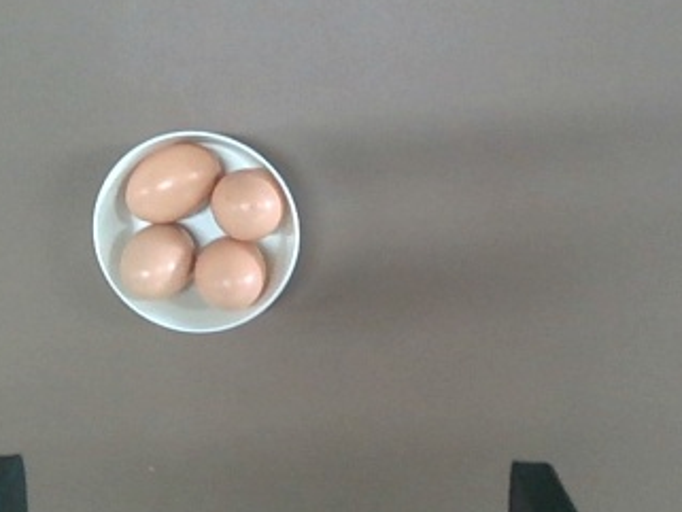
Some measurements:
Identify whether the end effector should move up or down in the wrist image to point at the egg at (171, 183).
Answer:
up
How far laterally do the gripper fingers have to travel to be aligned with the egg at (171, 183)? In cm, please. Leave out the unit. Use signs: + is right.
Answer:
-7.8
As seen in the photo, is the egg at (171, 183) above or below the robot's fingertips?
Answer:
Above
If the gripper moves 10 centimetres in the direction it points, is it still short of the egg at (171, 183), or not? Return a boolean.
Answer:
True
